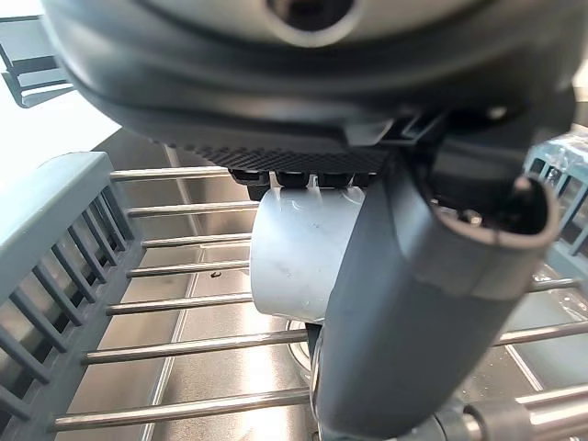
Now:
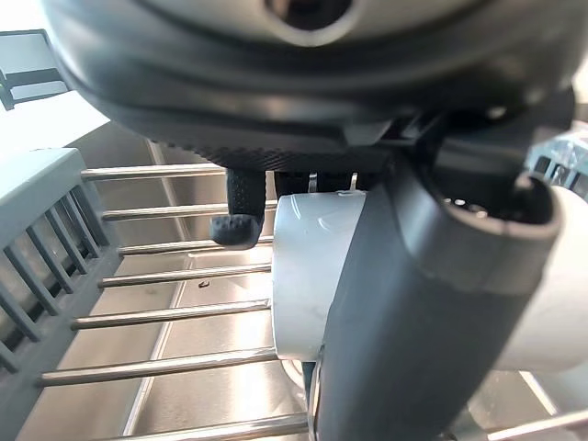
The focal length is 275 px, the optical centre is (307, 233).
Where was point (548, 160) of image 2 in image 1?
[543, 162]
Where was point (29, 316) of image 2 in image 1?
[72, 302]
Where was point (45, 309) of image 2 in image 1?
[84, 296]
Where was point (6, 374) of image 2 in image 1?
[57, 353]
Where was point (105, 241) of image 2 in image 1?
[130, 235]
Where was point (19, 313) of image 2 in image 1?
[64, 300]
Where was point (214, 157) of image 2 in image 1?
on the gripper
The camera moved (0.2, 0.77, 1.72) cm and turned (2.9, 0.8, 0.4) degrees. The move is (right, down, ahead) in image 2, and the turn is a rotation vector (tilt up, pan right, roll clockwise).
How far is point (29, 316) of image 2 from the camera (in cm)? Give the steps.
Same point in image 1: (72, 302)
Lens distortion: small
With the camera's turn undone = (72, 302) rotated by (-2.9, -0.8, -0.4) degrees = (62, 320)
Parallax in x = 62 − 29 = 33 px
Pixels from centre = 62 − 307 = -245 px
Depth = (focal length × move right − pixels from centre × move ahead) / parallax = (275 × 0.2 − (-245) × 1.72) / 33 = (55 − (-421.4)) / 33 = 476.4 / 33 = 14.4 cm
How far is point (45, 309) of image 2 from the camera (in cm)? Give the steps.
Same point in image 1: (84, 296)
Lens distortion: small
With the camera's turn undone = (84, 296) rotated by (-2.9, -0.8, -0.4) degrees = (75, 313)
Parallax in x = 75 − 45 = 30 px
Pixels from centre = 75 − 307 = -232 px
Depth = (focal length × move right − pixels from centre × move ahead) / parallax = (275 × 0.2 − (-232) × 1.72) / 30 = (55 − (-399.04)) / 30 = 454.04 / 30 = 15.1 cm
